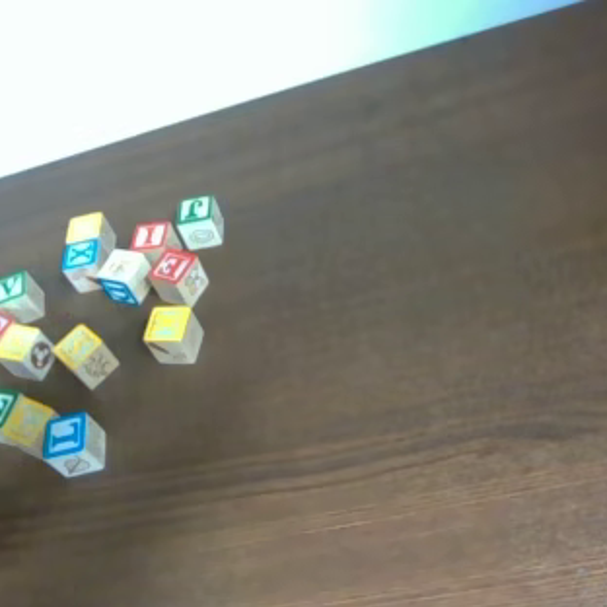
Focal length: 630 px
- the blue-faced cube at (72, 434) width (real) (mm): 40
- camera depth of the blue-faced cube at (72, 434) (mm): 420
